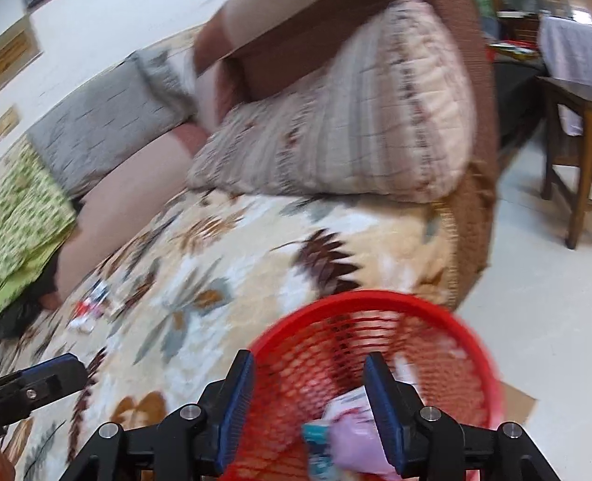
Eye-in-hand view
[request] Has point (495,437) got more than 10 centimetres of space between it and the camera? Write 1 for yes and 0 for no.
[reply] 0
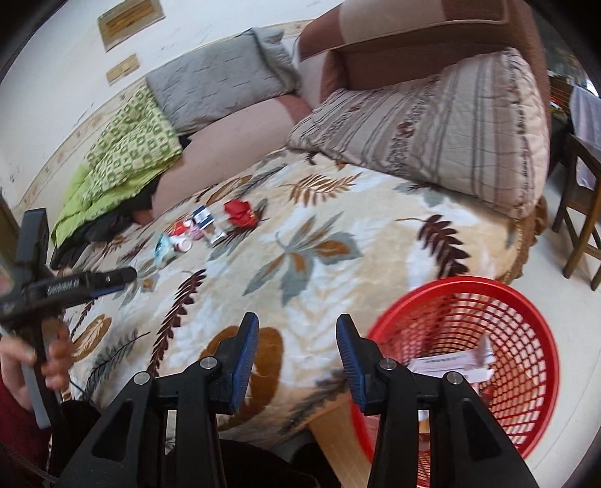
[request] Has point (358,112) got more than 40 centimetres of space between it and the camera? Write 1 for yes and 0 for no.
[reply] 1
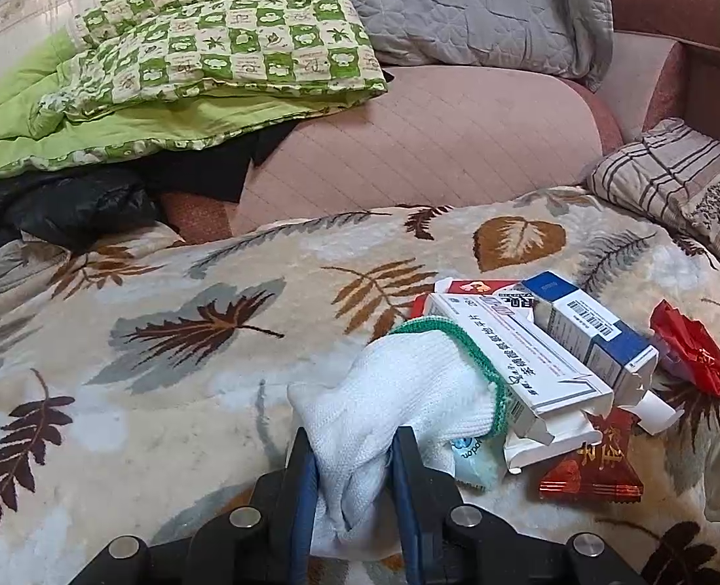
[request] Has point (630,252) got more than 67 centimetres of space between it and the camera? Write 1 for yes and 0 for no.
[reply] 0
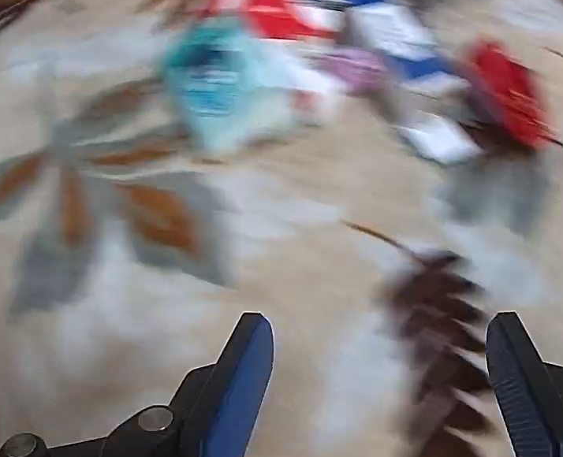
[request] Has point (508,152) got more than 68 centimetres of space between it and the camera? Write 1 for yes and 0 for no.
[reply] 0
